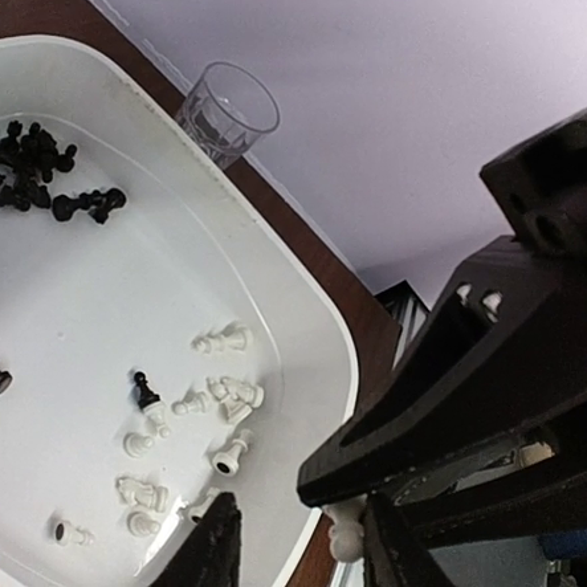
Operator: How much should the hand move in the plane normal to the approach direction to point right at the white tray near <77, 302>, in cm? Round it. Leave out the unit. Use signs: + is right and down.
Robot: (-15, 4)
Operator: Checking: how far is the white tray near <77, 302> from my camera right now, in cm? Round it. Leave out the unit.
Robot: 28
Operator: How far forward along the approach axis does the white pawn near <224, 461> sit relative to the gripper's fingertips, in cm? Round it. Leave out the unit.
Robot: 15
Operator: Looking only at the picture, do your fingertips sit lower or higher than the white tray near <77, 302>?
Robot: lower
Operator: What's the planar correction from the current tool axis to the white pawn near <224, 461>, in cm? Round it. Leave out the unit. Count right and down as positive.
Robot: (-5, 14)
